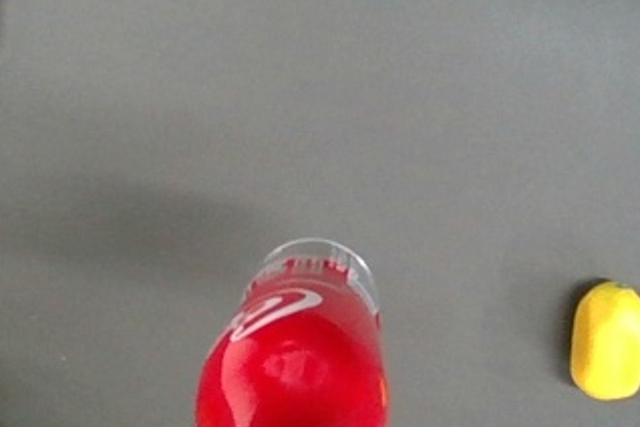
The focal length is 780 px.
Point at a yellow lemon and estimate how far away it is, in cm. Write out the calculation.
Position in the image: (610, 341)
Edge pixels: (607, 400), (615, 283)
Span in the image = sqrt((615 - 607)**2 + (400 - 283)**2) = 117 px
Actual span ~ 7.9 cm
Depth = focal length * actual span / span in the image = 780 * 7.9 / 117 = 52.7 cm
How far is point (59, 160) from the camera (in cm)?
54.5
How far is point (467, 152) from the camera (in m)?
0.519
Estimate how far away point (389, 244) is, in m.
0.543
